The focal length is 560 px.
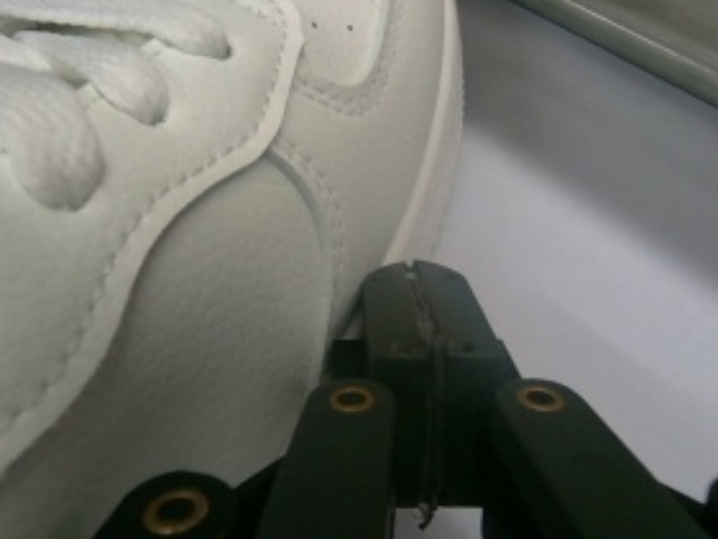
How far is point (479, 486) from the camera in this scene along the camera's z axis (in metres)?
0.077

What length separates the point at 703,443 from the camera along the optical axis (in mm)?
111

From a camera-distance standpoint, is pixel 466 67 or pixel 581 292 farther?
pixel 466 67

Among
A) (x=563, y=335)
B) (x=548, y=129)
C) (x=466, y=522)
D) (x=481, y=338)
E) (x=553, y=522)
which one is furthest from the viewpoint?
(x=548, y=129)

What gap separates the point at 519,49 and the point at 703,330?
0.092 meters

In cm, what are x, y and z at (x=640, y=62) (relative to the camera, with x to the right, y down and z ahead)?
(7.8, -5.7, 15.3)

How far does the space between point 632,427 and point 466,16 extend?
0.413 ft

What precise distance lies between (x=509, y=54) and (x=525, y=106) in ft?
0.063

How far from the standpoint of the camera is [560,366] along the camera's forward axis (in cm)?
12.1

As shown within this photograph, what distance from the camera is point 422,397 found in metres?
0.078

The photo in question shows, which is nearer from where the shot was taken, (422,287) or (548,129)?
(422,287)

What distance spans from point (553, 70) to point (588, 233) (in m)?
0.053

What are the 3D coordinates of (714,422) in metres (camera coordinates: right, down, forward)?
(0.073, 0.032, 0.113)

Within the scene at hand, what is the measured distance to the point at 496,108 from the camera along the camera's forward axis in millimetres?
153

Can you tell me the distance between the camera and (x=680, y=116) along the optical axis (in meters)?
0.145

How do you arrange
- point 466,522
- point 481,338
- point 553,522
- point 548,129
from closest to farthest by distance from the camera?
point 553,522 → point 481,338 → point 466,522 → point 548,129

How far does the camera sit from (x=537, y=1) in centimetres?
16.6

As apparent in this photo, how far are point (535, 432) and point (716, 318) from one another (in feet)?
0.272

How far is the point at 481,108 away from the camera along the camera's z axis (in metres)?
0.154

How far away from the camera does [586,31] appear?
0.160 meters

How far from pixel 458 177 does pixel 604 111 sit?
0.145 ft

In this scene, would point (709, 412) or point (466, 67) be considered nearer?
point (709, 412)

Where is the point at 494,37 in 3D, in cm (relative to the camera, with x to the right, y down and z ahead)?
(4.0, -6.9, 16.5)
